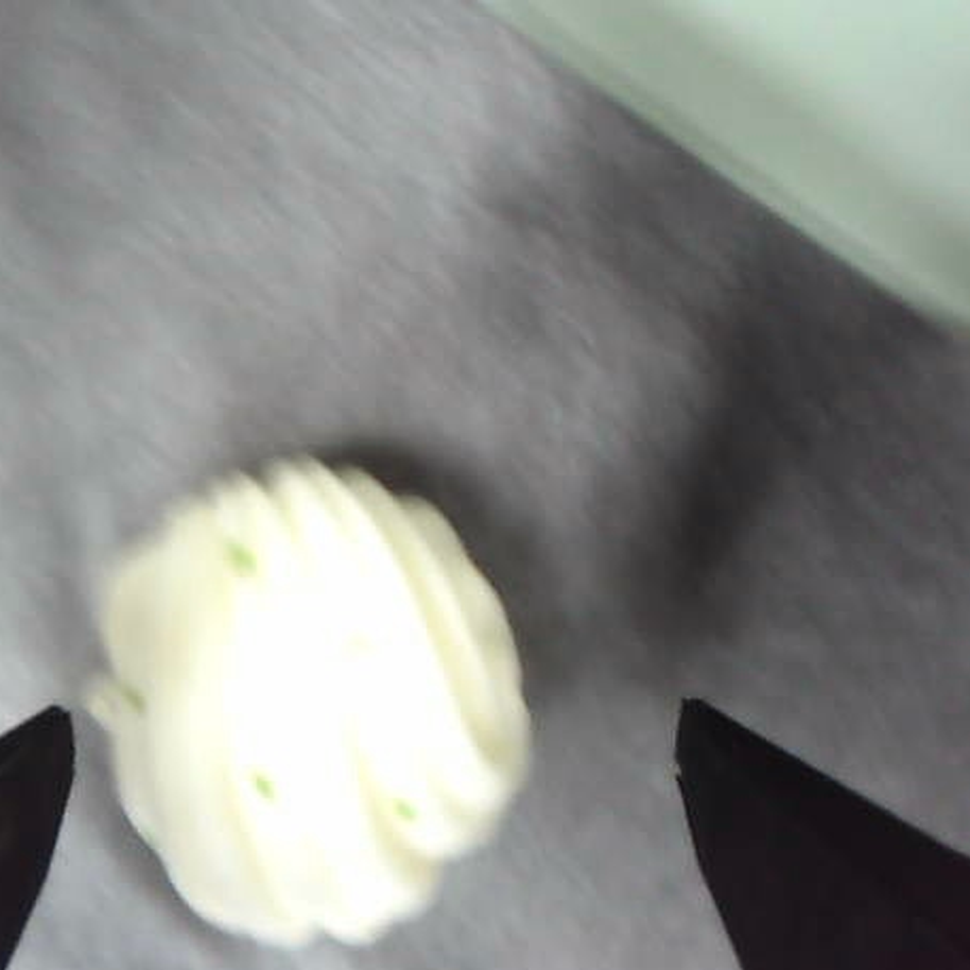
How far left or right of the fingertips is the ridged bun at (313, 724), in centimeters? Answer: Something like 0.8 cm left.
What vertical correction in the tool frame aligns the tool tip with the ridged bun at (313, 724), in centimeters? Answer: Estimate: 0.8 cm up.
